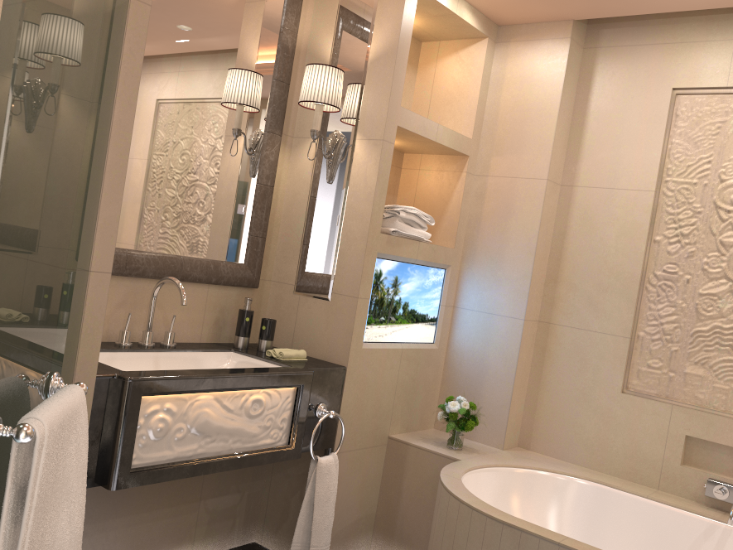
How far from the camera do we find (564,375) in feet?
11.0

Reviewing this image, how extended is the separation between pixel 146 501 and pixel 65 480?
1439 mm

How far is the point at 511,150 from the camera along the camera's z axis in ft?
11.3

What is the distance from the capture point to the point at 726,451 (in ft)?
9.79

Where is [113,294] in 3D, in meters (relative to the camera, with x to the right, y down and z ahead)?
(-0.91, 0.07, 2.62)

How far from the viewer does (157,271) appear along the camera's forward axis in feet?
8.89

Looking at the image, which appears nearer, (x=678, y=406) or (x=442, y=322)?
(x=678, y=406)

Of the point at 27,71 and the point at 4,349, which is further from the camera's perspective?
the point at 27,71

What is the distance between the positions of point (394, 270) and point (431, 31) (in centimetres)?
121

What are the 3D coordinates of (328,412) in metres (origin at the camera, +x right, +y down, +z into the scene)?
(-0.15, 0.53, 2.81)

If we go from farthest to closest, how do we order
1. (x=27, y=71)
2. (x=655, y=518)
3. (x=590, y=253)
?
1. (x=590, y=253)
2. (x=655, y=518)
3. (x=27, y=71)

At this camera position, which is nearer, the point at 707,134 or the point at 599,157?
the point at 707,134

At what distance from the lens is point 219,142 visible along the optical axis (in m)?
2.89

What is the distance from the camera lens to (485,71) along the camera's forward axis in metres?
3.50

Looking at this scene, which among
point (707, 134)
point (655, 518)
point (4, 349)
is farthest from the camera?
point (707, 134)

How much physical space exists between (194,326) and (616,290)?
1.82m

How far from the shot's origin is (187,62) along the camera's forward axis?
271cm

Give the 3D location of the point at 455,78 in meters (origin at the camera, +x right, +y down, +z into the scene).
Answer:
(0.43, -0.95, 3.57)

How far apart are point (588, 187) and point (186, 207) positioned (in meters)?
1.79

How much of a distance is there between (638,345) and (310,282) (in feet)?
4.74

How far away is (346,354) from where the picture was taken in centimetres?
297

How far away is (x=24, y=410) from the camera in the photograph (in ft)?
6.51

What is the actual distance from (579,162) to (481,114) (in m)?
0.51
